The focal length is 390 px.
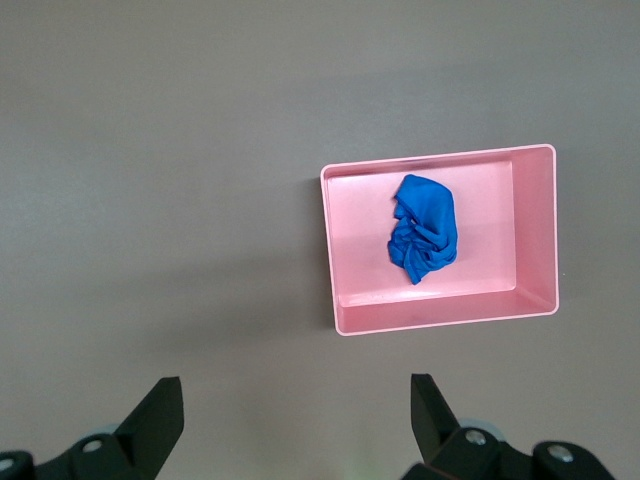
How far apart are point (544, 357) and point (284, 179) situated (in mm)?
537

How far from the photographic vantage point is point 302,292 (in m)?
0.644

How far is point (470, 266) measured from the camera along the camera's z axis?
0.638m

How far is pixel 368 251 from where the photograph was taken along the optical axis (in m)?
0.633

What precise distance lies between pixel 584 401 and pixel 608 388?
4.6cm

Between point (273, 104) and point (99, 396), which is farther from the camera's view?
point (99, 396)

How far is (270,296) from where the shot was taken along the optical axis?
645 mm

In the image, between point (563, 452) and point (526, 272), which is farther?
point (526, 272)

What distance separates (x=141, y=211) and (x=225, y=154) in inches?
6.54

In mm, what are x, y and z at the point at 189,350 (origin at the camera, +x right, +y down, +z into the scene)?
(-227, 186, 657)

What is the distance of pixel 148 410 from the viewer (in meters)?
0.123

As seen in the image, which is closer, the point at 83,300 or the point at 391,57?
the point at 391,57

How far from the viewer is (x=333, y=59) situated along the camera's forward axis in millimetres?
594

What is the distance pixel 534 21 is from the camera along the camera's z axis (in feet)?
1.929

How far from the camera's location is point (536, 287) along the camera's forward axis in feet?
1.948

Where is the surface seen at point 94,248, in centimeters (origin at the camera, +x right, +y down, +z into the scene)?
(-37.5, 1.1, 63.3)

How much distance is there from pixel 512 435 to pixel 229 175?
2.185 feet
